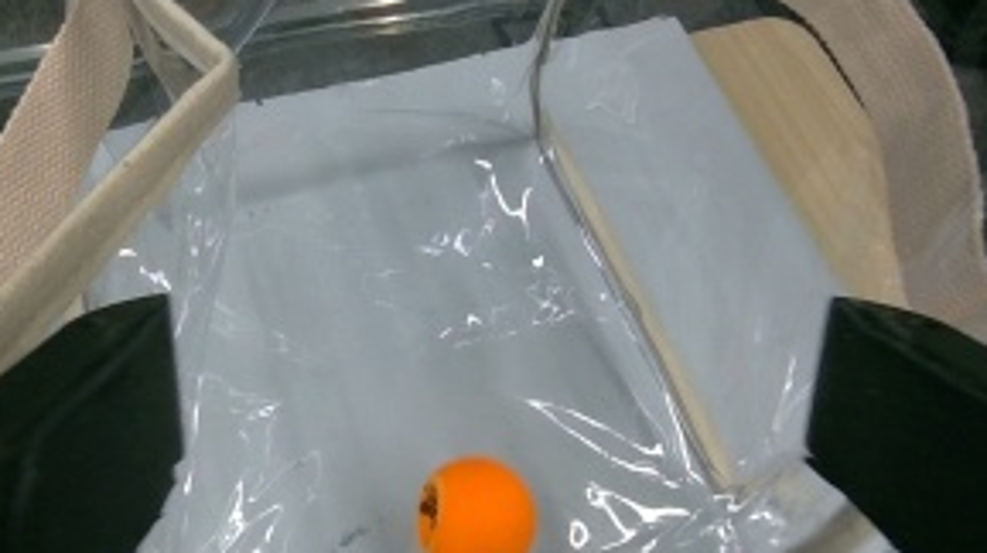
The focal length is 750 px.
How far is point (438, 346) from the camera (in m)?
0.331
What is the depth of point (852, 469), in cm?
8.6
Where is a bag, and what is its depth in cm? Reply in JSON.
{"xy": [500, 244], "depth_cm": 35.6}
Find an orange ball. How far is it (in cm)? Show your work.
Position in the image: (476, 500)
Edges: (418, 520), (534, 520)
Size in the image = 534 - 418 = 116 px
True size ≈ 4.3 cm
Distance = focal length · true size / size in the image = 750 · 4.3 / 116 = 27.8 cm
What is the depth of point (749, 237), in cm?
36.8
